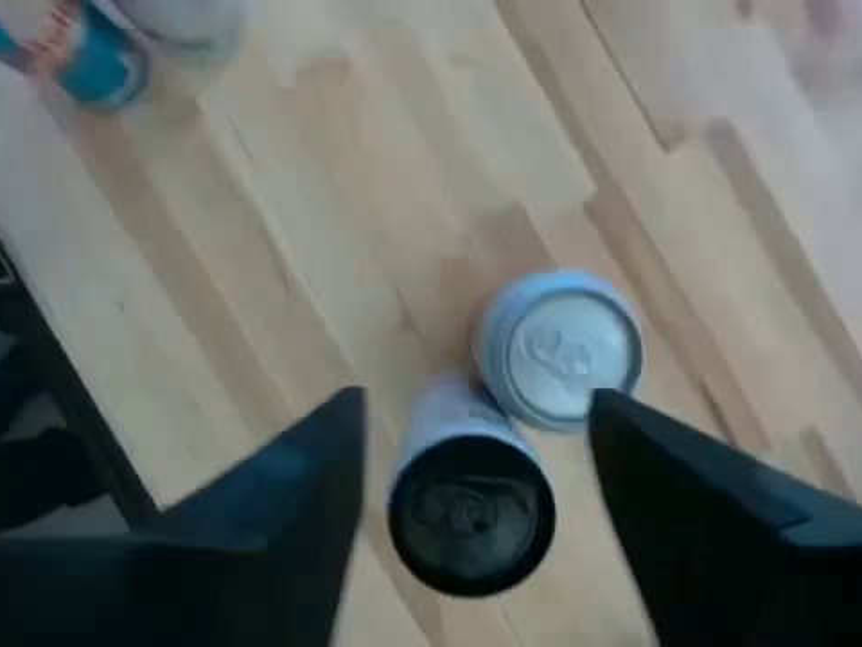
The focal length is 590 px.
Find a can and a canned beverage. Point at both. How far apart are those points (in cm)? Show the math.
Can: at (51, 36), depth ≈ 25.5 cm
Canned beverage: at (557, 347), depth ≈ 22.3 cm
Gap in the image plane ≈ 25.4 cm
Depth gap = 25.5 - 22.3 = 3.2 cm
Total distance = sqrt(gap in the image plane^2 + depth gap^2) = sqrt(25.4^2 + 3.2^2) = 25.6 cm
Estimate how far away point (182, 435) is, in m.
0.34
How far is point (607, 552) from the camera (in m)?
0.35
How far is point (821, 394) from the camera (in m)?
0.35
